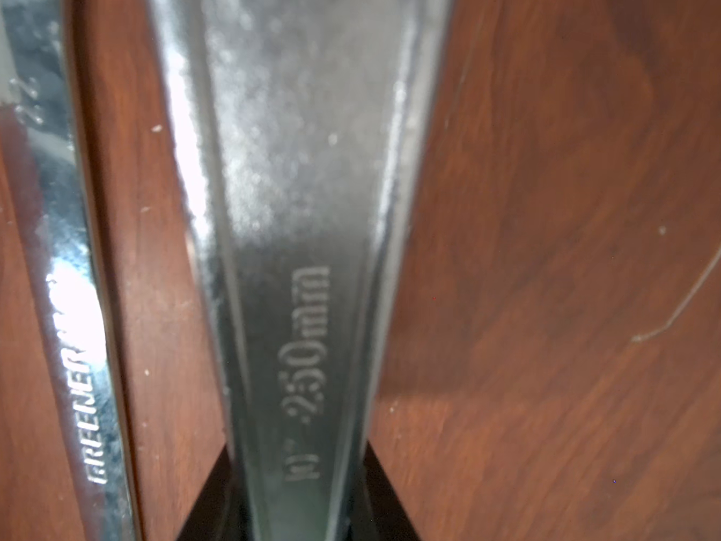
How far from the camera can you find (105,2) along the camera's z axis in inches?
2.37

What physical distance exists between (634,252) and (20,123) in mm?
147

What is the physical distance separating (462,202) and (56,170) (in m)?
0.092

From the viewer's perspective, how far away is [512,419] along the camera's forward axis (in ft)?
0.395

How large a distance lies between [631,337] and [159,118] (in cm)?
13.5

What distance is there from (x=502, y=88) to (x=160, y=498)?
0.475 ft

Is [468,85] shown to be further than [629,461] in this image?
No

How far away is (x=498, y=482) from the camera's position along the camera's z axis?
0.131 m

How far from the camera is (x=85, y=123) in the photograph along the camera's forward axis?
67 mm

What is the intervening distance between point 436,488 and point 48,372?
12.2 centimetres

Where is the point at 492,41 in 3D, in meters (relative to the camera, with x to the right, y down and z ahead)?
(0.027, -0.044, 0.078)

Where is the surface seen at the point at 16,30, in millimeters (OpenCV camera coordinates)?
(-64, -42, 56)

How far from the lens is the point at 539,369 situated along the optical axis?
11.5 cm

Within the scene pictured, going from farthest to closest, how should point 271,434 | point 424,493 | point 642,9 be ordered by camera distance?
1. point 424,493
2. point 642,9
3. point 271,434

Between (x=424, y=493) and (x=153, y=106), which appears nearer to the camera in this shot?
(x=153, y=106)

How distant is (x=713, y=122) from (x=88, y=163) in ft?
0.464

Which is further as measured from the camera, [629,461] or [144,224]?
[629,461]

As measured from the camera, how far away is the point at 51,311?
0.259 ft

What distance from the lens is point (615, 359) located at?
4.63 inches

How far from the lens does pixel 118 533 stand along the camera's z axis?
11.1 centimetres

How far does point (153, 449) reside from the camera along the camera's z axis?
0.103 metres

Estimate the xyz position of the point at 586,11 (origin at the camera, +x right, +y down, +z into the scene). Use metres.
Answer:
(0.045, -0.050, 0.079)

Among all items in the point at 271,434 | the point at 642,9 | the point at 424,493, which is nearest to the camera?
the point at 271,434
